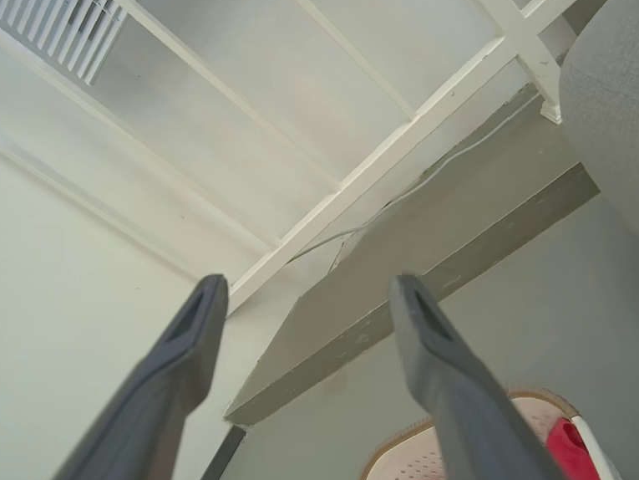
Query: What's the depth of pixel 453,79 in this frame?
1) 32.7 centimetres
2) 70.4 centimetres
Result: 2)
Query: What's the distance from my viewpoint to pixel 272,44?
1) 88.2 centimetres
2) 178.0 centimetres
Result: 1)
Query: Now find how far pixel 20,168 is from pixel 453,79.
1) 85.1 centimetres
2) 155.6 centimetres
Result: 1)
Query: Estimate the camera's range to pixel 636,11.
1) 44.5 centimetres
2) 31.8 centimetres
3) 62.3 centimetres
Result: 2)
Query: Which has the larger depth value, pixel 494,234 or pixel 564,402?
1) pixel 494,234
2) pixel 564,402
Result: 1)
